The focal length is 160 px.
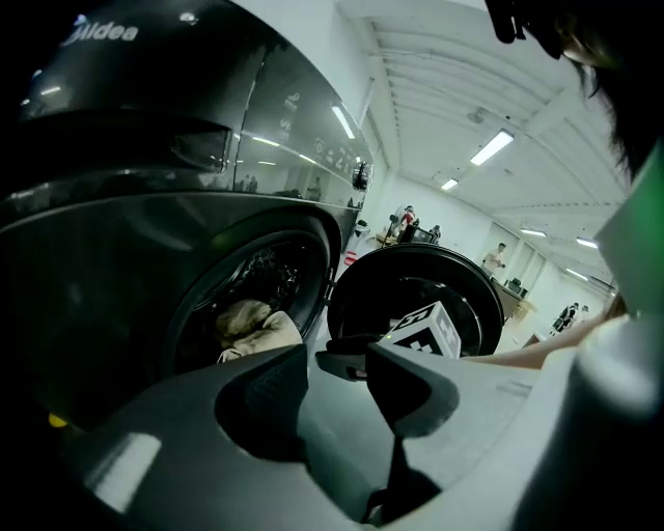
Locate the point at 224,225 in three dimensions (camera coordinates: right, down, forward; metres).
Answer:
(-0.080, -0.032, 0.099)

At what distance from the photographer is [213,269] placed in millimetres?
112

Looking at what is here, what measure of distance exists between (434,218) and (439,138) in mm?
2911

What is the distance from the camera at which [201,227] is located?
8.4 cm

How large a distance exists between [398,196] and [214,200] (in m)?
5.703

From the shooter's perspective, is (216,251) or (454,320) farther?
(454,320)

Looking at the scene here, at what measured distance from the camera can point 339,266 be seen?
1.474 ft

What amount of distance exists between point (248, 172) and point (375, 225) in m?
5.382

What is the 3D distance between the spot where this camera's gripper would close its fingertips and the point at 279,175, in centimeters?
14.4

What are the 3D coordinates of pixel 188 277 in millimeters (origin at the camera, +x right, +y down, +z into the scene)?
(-108, 6, 92)

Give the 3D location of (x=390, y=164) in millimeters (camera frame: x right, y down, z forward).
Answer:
(1725, -3177, 4070)

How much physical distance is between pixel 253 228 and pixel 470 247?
253.50 inches

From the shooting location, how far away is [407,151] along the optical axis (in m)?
3.277

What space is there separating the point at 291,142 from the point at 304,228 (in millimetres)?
110

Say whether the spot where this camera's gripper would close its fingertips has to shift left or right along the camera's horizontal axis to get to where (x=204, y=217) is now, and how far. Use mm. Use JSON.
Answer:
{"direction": "left", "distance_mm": 92}

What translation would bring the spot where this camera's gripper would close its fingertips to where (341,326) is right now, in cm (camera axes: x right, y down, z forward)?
(1.6, 11.3, 33.0)

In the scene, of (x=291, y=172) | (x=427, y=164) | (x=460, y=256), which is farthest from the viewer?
(x=427, y=164)

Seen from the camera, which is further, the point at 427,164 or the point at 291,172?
the point at 427,164

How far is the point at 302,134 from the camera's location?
0.375 feet

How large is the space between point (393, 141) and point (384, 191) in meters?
1.930

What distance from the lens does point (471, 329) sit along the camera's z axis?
251mm

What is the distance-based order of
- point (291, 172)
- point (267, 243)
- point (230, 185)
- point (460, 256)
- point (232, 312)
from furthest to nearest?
point (232, 312) → point (460, 256) → point (267, 243) → point (291, 172) → point (230, 185)

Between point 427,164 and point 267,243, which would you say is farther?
point 427,164

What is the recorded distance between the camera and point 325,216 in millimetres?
231

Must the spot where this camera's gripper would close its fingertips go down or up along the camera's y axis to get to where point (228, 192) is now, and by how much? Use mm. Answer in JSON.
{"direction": "up", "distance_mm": 106}

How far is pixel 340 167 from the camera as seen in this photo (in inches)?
7.88

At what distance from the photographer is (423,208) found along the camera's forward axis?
182.49 inches
